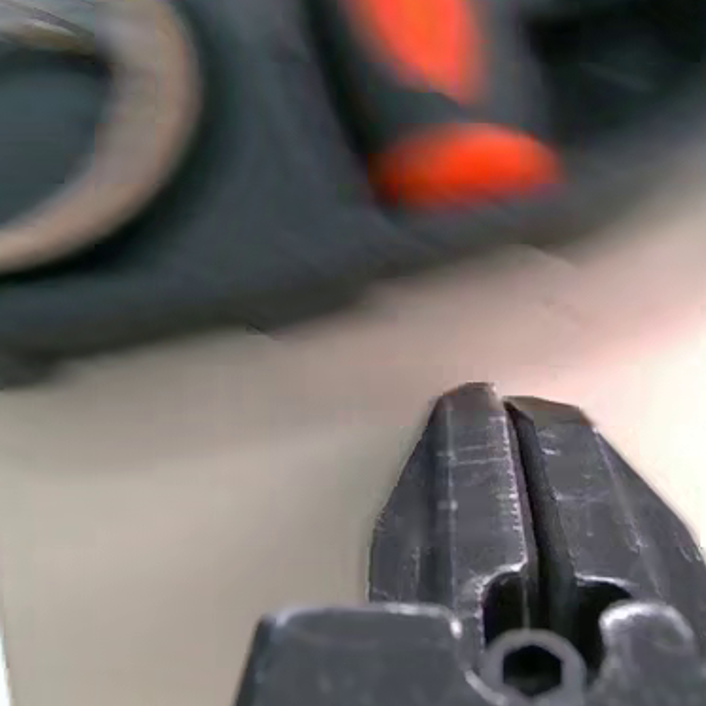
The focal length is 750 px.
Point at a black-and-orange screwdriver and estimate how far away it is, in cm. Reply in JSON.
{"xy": [440, 84], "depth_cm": 10.1}
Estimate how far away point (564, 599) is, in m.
0.063
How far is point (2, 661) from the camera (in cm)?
9.5
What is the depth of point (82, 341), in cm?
10.6
